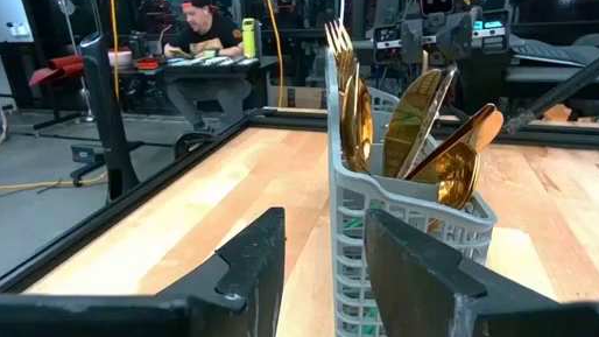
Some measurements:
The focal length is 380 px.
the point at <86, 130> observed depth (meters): 4.13
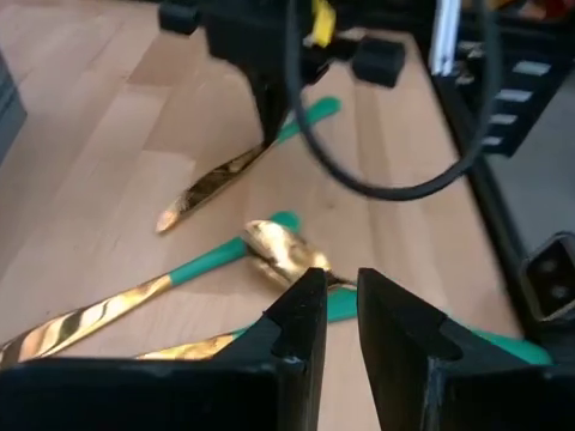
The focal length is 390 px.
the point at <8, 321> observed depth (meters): 0.22
